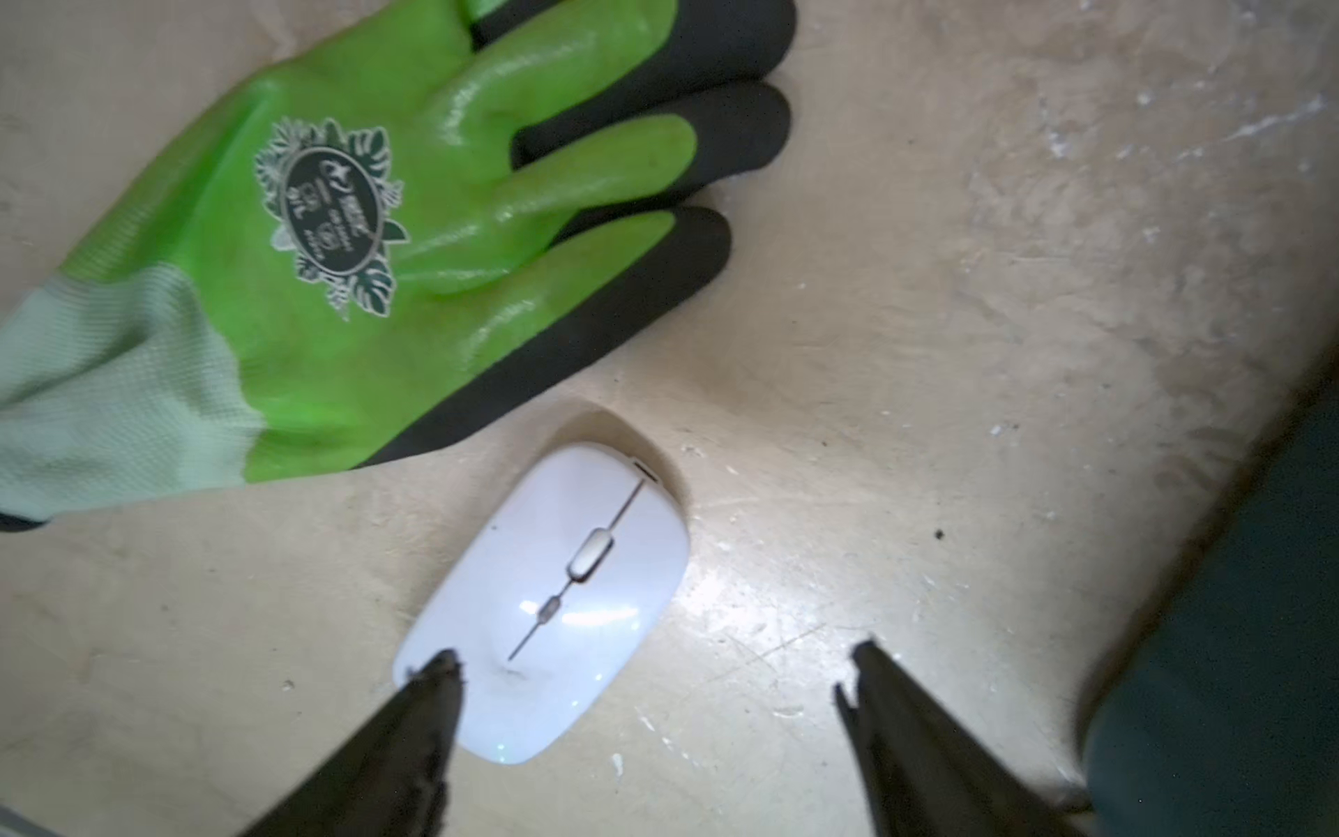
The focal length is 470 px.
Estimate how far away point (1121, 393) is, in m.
0.135
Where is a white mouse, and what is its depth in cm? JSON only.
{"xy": [551, 600], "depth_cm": 13.4}
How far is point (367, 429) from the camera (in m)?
0.134
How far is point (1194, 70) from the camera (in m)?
0.120
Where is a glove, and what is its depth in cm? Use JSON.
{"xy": [411, 228], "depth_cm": 11.8}
